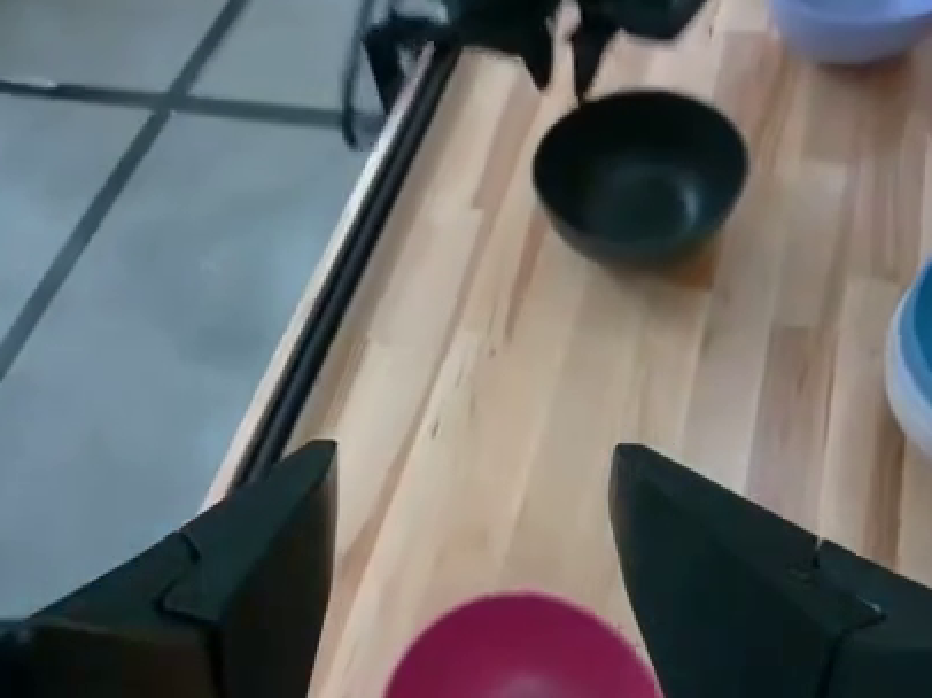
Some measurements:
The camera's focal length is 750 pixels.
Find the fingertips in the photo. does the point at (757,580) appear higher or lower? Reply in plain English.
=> In the photo, the point at (757,580) appears lower than the fingertips.
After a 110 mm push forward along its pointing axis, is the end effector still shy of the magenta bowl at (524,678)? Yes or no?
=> yes
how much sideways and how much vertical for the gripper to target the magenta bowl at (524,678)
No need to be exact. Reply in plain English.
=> 47 mm to the right and 258 mm down to line up with the magenta bowl at (524,678).
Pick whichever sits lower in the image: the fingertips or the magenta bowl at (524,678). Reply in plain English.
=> The magenta bowl at (524,678) is lower in the image.
